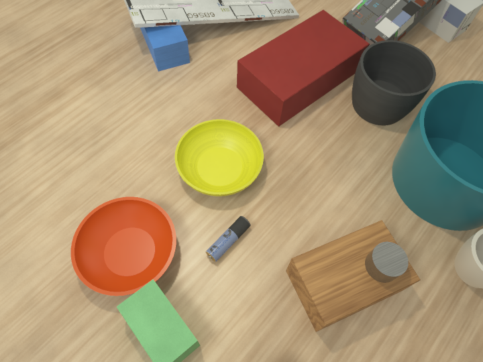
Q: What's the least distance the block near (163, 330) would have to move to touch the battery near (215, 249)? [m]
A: around 0.05 m
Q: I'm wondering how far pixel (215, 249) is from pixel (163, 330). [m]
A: around 0.09 m
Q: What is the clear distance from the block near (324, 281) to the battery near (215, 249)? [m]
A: around 0.05 m
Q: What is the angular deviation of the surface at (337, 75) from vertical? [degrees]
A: around 0°
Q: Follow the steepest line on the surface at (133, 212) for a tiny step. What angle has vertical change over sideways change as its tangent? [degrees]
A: around 45°
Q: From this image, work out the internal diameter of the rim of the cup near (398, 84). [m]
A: around 0.07 m
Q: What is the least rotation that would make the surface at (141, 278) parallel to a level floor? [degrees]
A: around 41°
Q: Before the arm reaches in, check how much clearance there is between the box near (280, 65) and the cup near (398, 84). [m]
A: around 0.01 m
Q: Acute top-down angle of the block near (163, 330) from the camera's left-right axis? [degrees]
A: around 50°
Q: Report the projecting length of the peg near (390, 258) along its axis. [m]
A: around 0.02 m
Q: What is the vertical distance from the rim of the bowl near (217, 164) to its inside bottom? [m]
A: around 0.02 m
